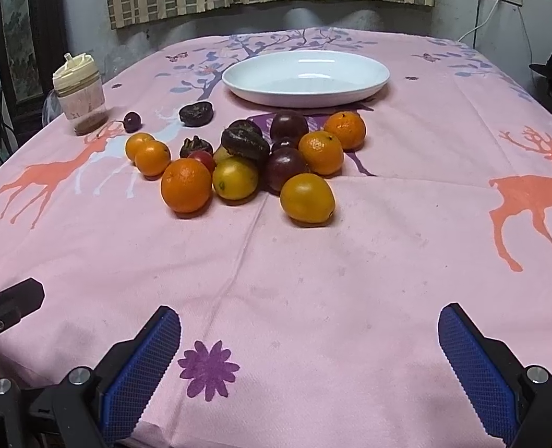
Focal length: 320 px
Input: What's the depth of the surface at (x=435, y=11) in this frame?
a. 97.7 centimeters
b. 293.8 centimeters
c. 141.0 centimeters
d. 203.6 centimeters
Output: a
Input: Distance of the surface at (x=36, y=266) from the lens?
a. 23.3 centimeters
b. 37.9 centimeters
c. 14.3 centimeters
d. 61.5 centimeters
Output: a
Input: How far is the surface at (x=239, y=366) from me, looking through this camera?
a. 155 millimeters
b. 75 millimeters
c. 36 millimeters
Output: a
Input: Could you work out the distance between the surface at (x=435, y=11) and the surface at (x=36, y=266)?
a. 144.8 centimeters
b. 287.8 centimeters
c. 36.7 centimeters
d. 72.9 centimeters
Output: a
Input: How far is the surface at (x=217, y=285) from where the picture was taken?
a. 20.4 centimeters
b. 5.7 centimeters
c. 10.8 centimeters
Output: a
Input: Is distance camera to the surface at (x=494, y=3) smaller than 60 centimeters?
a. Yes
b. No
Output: b
